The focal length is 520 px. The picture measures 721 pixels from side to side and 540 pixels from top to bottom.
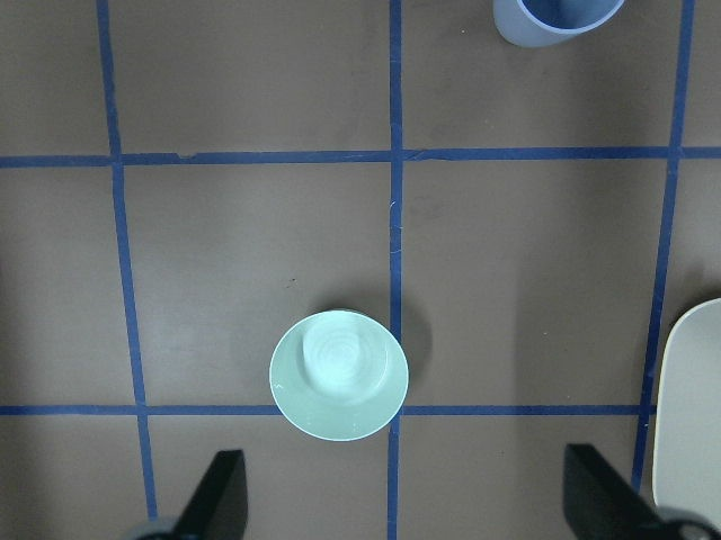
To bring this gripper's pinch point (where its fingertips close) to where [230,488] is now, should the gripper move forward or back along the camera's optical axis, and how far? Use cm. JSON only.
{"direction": "back", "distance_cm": 3.1}

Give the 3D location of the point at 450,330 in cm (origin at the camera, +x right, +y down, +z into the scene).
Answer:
(8.1, 5.6, 48.5)

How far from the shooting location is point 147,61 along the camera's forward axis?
44.0cm

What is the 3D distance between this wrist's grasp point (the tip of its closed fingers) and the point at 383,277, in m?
0.319

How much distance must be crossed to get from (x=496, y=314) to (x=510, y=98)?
189 mm

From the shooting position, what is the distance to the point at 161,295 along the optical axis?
48.4cm

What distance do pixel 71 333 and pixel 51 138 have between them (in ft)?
0.587

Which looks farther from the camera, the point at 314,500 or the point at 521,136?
the point at 314,500

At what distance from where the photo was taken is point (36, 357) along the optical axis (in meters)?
0.500

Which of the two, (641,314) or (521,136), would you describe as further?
(641,314)

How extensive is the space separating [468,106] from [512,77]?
43mm

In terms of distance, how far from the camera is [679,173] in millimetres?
450

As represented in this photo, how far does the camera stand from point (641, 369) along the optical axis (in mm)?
488

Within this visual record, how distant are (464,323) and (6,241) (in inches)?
16.78

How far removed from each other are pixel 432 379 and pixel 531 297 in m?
0.119

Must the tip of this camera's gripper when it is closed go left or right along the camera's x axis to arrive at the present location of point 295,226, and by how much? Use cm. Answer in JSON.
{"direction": "left", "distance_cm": 7.2}

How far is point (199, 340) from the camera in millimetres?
492

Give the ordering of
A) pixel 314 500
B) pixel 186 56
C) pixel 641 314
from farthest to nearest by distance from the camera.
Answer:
pixel 314 500 → pixel 641 314 → pixel 186 56

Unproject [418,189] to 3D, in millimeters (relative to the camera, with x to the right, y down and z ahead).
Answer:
(49, -70, 458)

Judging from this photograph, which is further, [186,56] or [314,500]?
[314,500]

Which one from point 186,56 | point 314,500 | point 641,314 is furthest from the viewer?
point 314,500

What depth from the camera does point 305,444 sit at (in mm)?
512

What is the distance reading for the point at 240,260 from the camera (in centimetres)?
47.5

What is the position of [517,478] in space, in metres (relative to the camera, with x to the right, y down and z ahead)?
(0.152, 0.206, 0.515)

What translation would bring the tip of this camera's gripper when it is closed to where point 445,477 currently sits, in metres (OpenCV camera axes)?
(0.070, 0.147, 0.356)

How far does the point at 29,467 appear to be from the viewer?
0.526 m

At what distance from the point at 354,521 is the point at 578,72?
0.469 meters
